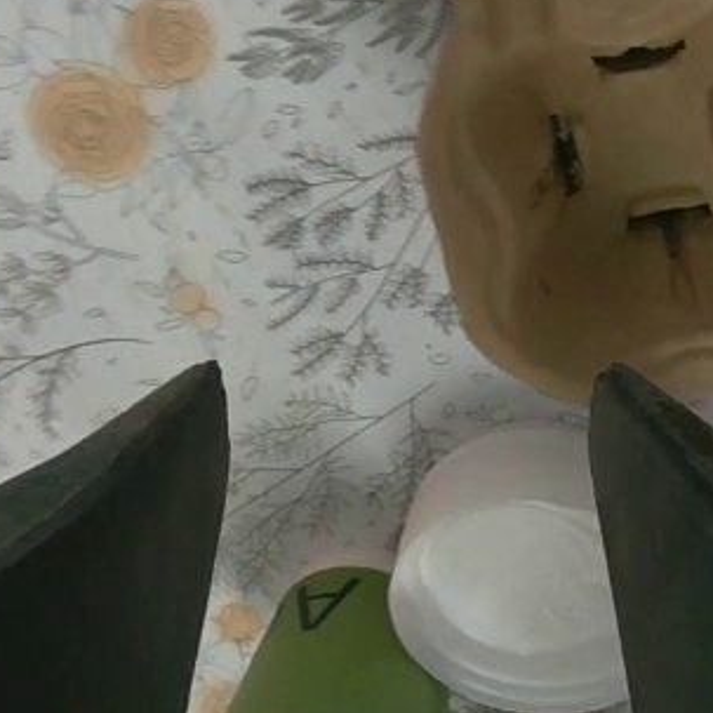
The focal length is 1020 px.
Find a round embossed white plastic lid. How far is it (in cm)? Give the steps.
Position in the image: (502, 610)
Opposite edges: (474, 440), (519, 712)
Apparent size = √((519 - 474)² + (712 - 440)²) = 276 px
Real size ≈ 9.4 cm
Depth = focal length · real size / apparent size = 1020 · 9.4 / 276 = 34.7 cm
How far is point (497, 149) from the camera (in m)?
0.236
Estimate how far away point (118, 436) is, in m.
0.112
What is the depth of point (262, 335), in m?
0.347
